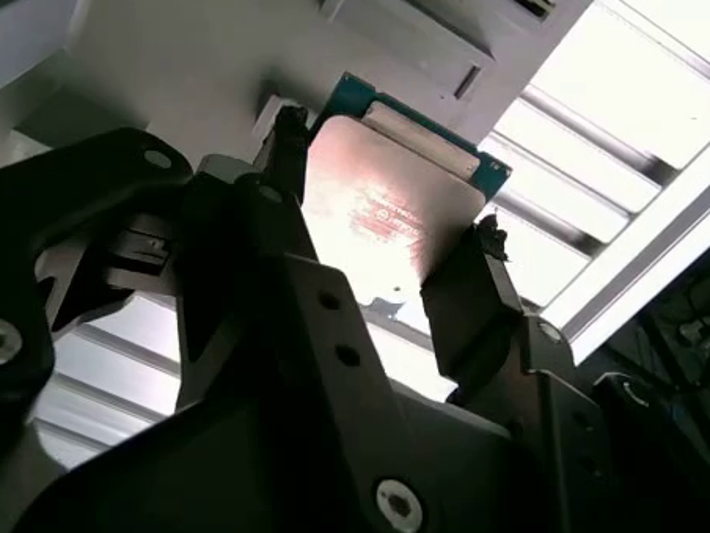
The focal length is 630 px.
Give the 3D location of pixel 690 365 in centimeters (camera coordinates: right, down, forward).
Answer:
(57.4, 16.9, 108.9)

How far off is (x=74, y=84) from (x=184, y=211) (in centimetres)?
14.6

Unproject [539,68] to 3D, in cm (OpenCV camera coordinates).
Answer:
(6.3, -6.8, 21.3)

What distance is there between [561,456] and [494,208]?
18.0 centimetres

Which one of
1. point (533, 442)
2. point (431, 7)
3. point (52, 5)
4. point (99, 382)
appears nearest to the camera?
point (533, 442)

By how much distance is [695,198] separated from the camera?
25.0cm

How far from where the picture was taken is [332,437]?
0.066 m

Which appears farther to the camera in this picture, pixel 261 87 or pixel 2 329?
pixel 261 87

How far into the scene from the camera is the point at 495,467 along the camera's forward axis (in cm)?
8.4

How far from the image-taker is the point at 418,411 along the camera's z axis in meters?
0.085

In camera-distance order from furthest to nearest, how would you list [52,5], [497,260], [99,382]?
[99,382] → [52,5] → [497,260]

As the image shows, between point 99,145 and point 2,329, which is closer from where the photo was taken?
point 2,329

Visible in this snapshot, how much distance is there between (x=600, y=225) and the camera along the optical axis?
259 millimetres

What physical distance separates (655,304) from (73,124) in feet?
4.056

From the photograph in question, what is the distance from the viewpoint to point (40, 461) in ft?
0.213

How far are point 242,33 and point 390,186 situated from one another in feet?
0.332

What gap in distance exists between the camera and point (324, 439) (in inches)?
2.65

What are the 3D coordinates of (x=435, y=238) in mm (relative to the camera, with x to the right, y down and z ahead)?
(19, -7, 148)

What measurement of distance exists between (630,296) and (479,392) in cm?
19.0

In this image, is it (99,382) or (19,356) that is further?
(99,382)

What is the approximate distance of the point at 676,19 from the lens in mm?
210

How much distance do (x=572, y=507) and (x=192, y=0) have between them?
7.42 inches

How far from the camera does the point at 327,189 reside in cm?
14.0
